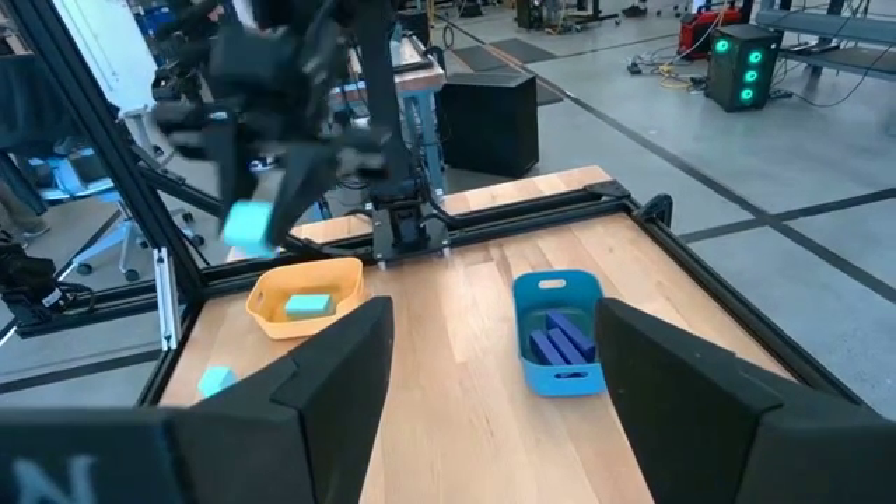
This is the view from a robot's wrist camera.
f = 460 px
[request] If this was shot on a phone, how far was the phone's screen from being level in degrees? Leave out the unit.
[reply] 55
